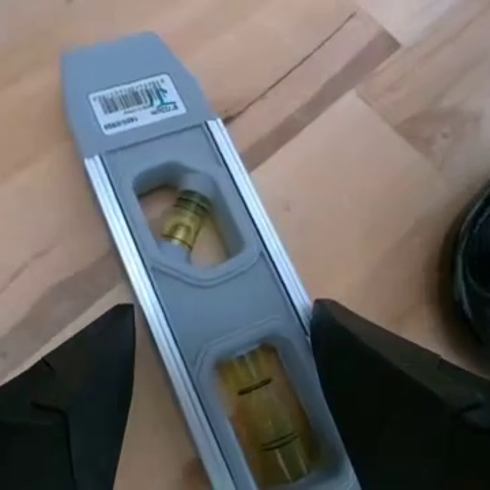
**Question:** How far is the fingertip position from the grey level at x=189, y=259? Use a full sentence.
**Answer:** Measured from the fingertips, the grey level at x=189, y=259 is 2.4 centimetres away.

